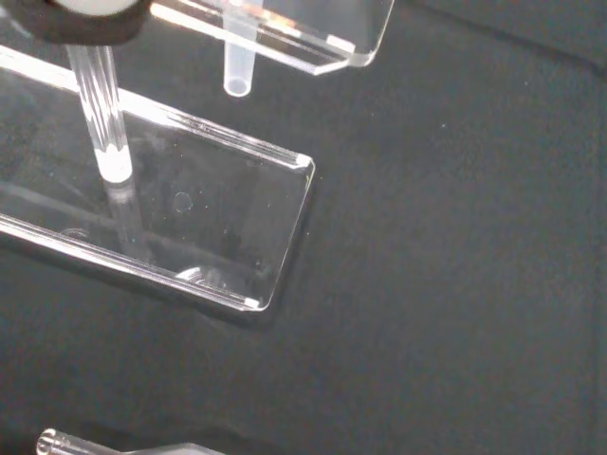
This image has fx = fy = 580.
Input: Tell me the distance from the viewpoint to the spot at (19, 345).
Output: 27.0 centimeters
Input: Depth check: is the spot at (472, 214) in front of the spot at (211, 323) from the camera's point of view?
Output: nope
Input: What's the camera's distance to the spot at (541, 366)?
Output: 31.5 centimeters
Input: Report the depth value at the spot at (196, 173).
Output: 32.0 centimeters
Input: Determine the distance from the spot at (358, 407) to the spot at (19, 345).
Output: 16.2 centimeters
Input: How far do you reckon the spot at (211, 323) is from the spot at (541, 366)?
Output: 17.7 centimeters
